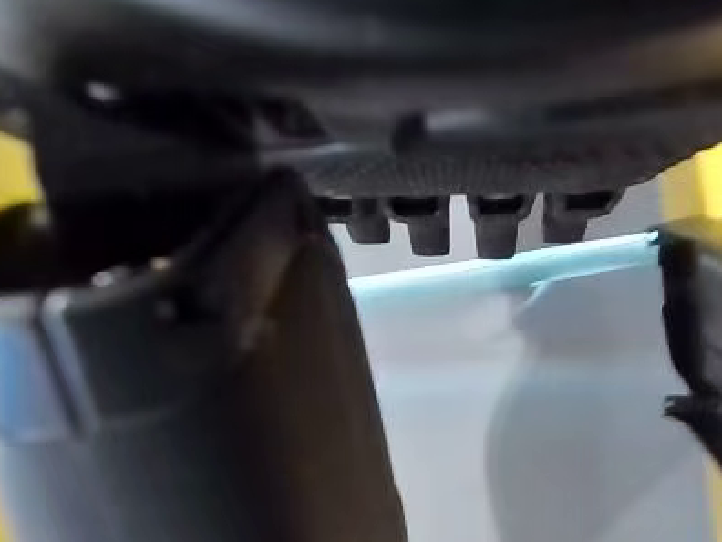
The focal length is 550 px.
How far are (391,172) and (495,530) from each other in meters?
0.153

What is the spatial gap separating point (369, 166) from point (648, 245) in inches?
4.13

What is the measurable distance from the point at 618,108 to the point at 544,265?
0.107 m

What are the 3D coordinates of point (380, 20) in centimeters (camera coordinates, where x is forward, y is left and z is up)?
(6.7, -0.2, 2.9)

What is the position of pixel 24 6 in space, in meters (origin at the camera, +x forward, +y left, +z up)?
(0.064, 0.036, 0.028)

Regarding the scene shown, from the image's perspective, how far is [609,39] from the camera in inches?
3.08

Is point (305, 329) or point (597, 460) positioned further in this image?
point (597, 460)

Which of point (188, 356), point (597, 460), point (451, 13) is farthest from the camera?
point (597, 460)

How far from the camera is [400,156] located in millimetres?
70

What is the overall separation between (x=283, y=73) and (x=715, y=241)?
0.240ft

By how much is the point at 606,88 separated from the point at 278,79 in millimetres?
41

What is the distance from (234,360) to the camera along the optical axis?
0.052m

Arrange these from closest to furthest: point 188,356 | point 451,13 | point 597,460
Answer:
1. point 188,356
2. point 451,13
3. point 597,460

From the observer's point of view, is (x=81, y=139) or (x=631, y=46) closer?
(x=81, y=139)

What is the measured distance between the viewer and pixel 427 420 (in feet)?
0.602

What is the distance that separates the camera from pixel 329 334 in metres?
0.063

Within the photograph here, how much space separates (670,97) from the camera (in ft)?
0.200

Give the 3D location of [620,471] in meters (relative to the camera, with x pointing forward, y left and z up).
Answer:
(0.167, -0.082, -0.064)

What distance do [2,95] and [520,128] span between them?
5.3 centimetres

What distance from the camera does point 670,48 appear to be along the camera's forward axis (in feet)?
0.260

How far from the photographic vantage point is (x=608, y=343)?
15.6 cm

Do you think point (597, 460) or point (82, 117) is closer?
point (82, 117)

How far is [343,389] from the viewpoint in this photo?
0.066m
